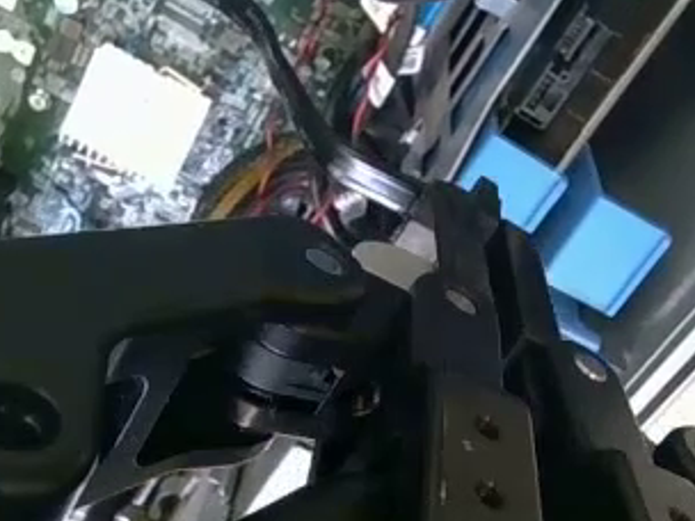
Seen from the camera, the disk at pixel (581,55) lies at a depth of 19.5 centimeters.
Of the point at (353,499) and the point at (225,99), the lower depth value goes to the point at (353,499).
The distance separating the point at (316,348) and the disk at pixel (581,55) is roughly 11.4 centimeters.
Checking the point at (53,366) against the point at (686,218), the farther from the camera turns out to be the point at (686,218).
